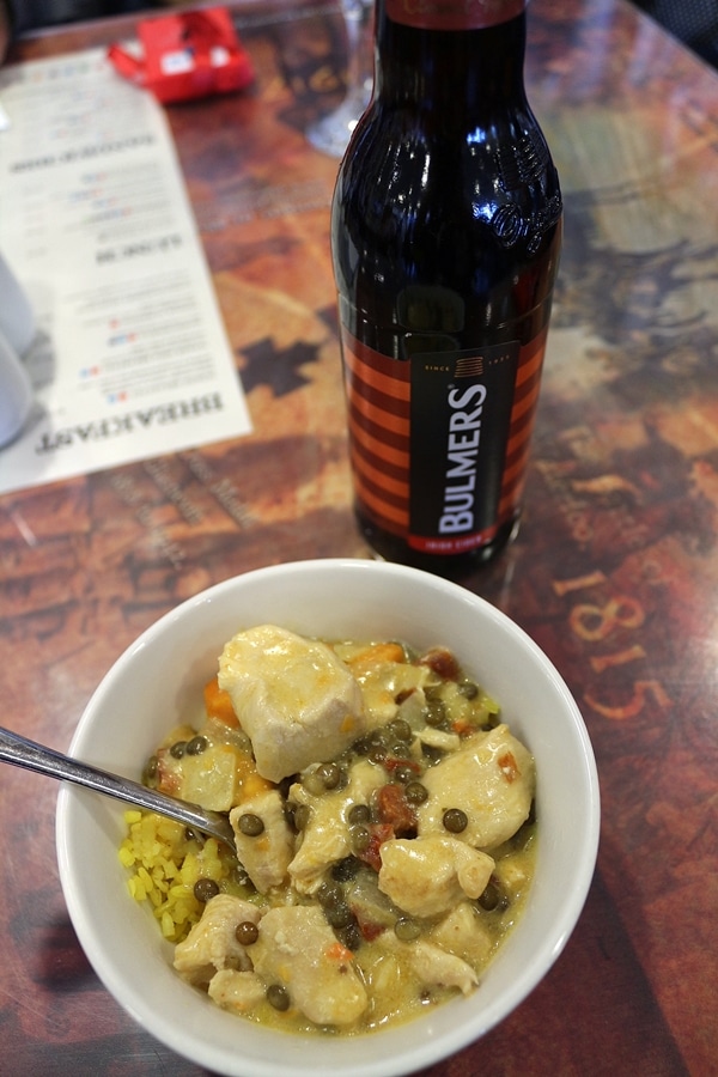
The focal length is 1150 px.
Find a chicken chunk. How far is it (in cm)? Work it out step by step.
Pixel: (290, 699)
Opposite edges: (239, 632), (334, 756)
Size in pixels = sqrt((334 - 239)^2 + (756 - 632)^2) = 156 px
True size ≈ 5.0 cm
Depth = focal length * true size / size in pixels = 1150 * 5.0 / 156 = 36.9 cm
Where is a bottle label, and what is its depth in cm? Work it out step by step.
Pixel: (440, 439)
Opposite edges: (419, 549), (460, 351)
Size in pixels = sqrt((460 - 419)^2 + (549 - 351)^2) = 202 px
True size ≈ 7.1 cm
Depth = focal length * true size / size in pixels = 1150 * 7.1 / 202 = 40.4 cm
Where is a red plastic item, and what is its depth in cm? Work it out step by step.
Pixel: (186, 56)
Opposite edges: (109, 58), (247, 54)
Size in pixels = sqrt((247 - 109)^2 + (58 - 54)^2) = 138 px
True size ≈ 8.8 cm
Depth = focal length * true size / size in pixels = 1150 * 8.8 / 138 = 73.3 cm
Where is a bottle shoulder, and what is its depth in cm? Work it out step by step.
Pixel: (449, 181)
Opposite edges: (339, 174), (559, 186)
Size in pixels = sqrt((559 - 339)^2 + (186 - 174)^2) = 220 px
True size ≈ 6.8 cm
Depth = focal length * true size / size in pixels = 1150 * 6.8 / 220 = 35.5 cm
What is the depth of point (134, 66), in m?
0.76
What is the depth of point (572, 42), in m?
0.76
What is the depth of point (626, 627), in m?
0.46
